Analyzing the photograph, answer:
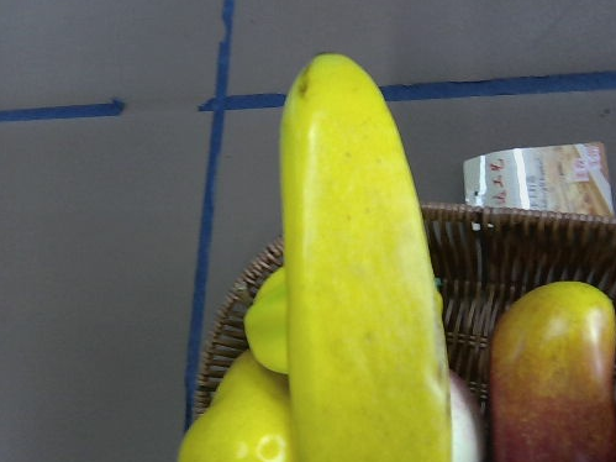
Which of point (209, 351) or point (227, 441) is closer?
point (227, 441)

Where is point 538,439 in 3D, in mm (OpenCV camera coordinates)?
(97, 88, 239)

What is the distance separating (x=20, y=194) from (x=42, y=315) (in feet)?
0.341

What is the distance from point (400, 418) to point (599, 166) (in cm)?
23.4

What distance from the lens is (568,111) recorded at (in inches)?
12.23

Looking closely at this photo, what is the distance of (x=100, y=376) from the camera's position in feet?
1.374

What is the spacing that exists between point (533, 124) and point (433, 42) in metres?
0.079

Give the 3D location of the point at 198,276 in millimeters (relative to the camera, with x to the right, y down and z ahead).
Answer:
(-76, 31, 395)

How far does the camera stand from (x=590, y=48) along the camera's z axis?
31.0cm

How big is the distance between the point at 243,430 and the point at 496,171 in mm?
191

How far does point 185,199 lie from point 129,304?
3.45 inches

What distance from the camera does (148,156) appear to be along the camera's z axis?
425 millimetres

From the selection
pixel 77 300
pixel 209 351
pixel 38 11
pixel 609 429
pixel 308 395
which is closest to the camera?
pixel 308 395

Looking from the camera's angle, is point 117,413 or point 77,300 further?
point 77,300

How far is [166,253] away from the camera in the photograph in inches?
16.06

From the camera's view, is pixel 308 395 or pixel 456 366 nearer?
pixel 308 395

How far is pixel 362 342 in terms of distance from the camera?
0.124 meters

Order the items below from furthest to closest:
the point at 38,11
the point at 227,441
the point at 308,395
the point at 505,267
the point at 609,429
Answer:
1. the point at 38,11
2. the point at 505,267
3. the point at 227,441
4. the point at 609,429
5. the point at 308,395

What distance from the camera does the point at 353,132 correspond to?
0.134 meters

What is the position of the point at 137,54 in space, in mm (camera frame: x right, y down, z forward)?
(-131, -135, 440)

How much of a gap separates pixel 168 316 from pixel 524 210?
0.249 m

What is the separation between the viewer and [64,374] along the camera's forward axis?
433 mm

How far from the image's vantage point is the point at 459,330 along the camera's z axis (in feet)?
1.024
